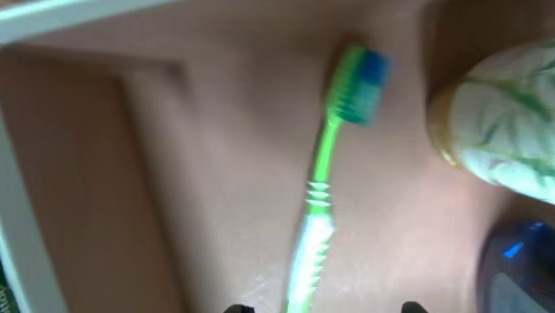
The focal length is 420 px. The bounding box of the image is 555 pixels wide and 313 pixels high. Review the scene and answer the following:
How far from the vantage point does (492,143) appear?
122mm

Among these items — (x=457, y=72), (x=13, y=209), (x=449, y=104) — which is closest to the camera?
(x=13, y=209)

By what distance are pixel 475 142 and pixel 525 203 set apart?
7.4 cm

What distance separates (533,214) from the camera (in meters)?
0.182

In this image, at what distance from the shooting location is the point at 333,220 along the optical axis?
0.182 metres

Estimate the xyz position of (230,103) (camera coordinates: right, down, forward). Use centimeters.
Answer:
(-1.9, -2.2, 17.7)

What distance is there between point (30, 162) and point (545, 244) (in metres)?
0.185

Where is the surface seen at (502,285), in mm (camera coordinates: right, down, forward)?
(93, 53, 164)

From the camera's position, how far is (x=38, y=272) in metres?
0.104

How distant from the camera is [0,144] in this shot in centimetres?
9.9

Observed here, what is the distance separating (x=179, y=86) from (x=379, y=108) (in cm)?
8.3

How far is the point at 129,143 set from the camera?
0.174 meters

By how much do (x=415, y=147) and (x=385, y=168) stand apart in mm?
16

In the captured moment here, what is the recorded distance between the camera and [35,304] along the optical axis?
101 millimetres

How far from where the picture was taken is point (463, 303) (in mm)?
187

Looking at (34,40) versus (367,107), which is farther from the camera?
(367,107)

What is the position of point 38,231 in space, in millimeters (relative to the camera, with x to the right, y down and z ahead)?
(-57, 18, 105)

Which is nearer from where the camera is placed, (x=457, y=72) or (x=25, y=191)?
(x=25, y=191)

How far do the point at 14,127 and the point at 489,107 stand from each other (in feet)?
0.416

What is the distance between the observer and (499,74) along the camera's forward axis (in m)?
0.122

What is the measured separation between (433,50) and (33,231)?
6.14 inches

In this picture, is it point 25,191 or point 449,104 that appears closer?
point 25,191

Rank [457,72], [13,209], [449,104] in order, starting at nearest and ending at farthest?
[13,209]
[449,104]
[457,72]
